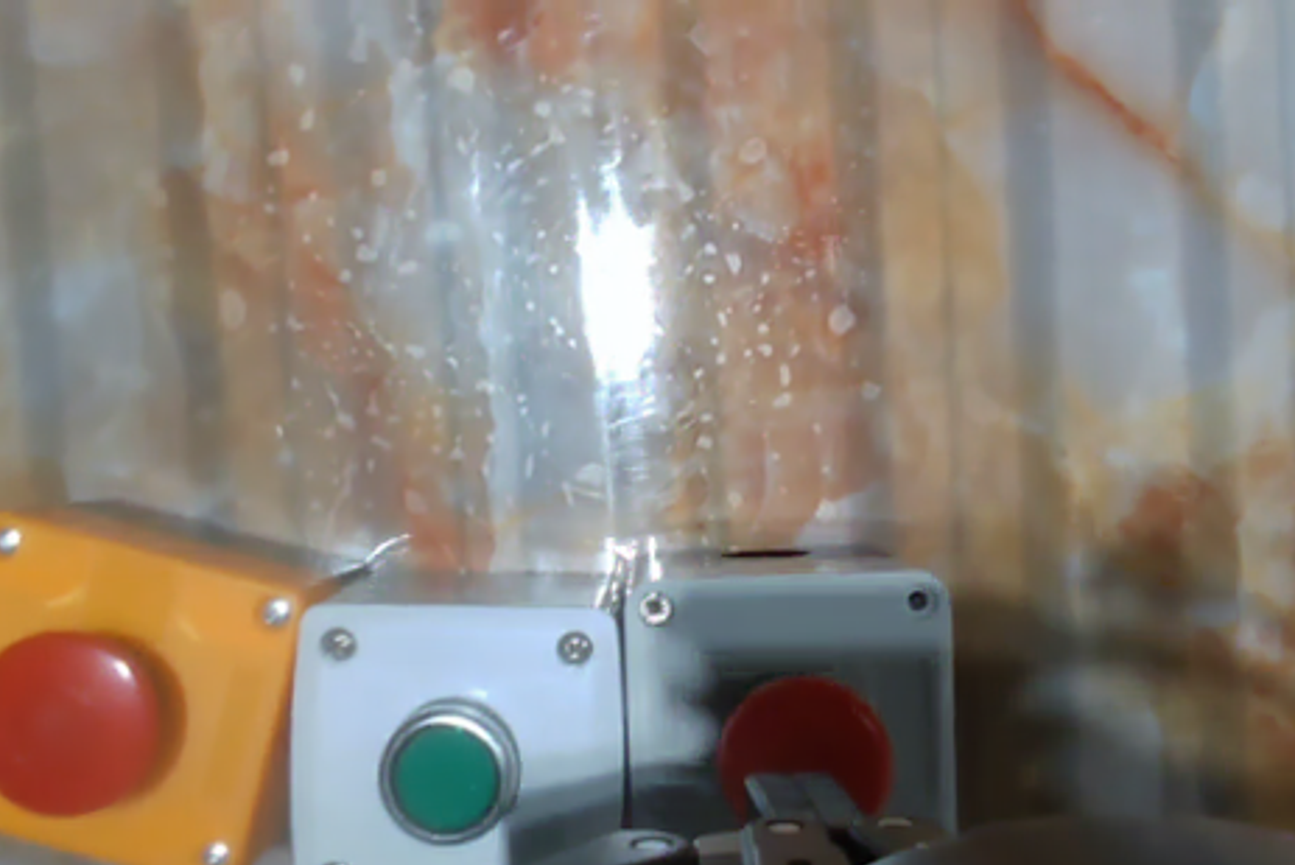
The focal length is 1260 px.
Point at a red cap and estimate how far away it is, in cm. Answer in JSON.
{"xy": [65, 709], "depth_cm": 27.0}
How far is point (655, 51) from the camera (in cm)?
34.2
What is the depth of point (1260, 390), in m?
0.34
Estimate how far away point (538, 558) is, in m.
0.35
